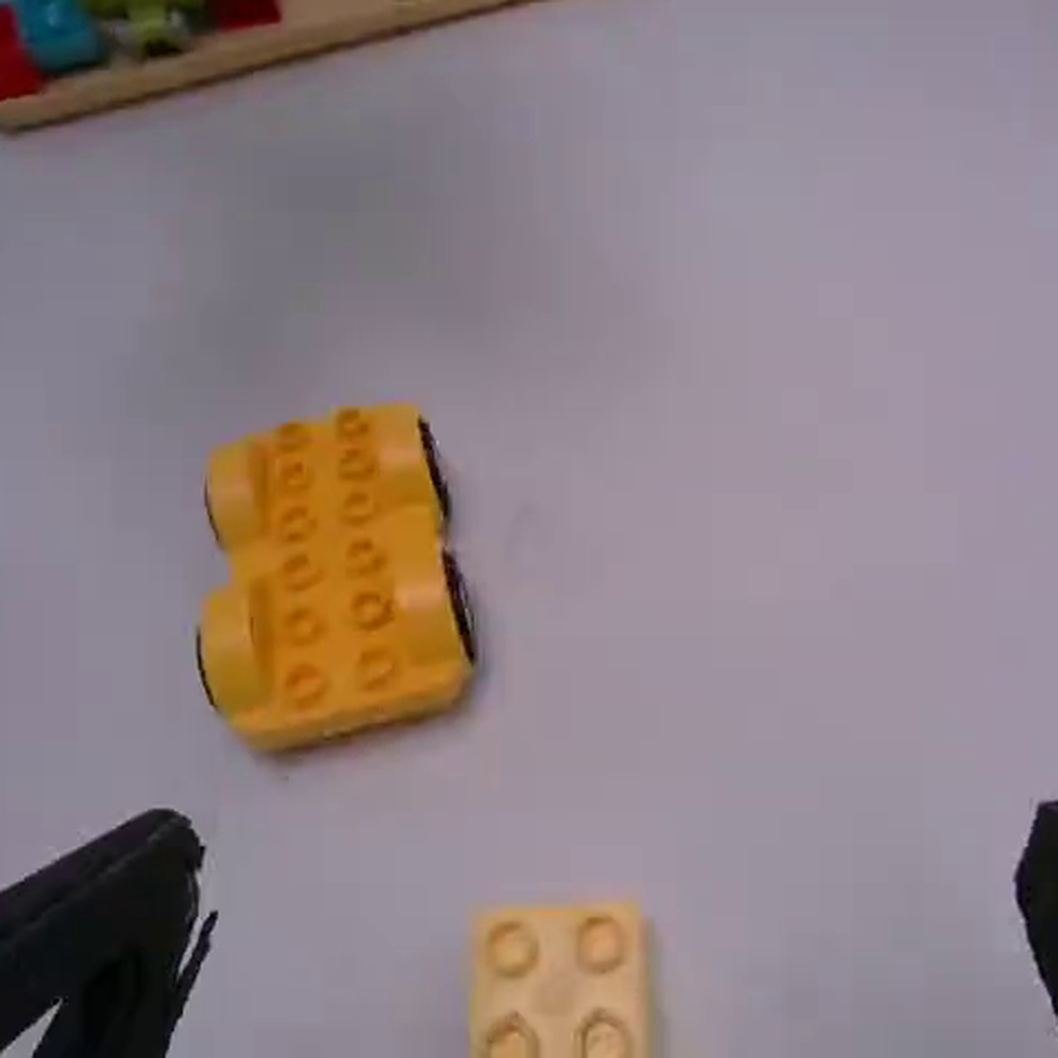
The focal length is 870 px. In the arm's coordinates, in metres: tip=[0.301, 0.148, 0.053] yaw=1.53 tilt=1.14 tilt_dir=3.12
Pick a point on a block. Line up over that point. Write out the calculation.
Block: at (558, 984)
Spot straight below the gripper: (636, 998)
Gap right in the picture ≈ -0.014 m
Gap up in the picture ≈ 0.003 m
Picture right, in the arm's axes = (cos(yaw), sin(yaw)) = (cos(1.53), sin(1.53)) = (0.041, 0.999)
Picture up, in the arm's axes = (-sin(yaw), cos(yaw)) = (-0.999, 0.041)
Move = gap right × picture right + gap up × picture up = -0.014 × (0.041, 0.999) + 0.003 × (-0.999, 0.041) = (-0.004, -0.014) m
New position = tip + move = (0.301, 0.148) + (-0.004, -0.014) = (0.297, 0.134) m
Distance to move = √((-0.004)² + (-0.014)²) = 0.015 m
Lined up before moving (within 0.02 m)? 0.015 < 0.02, so yes
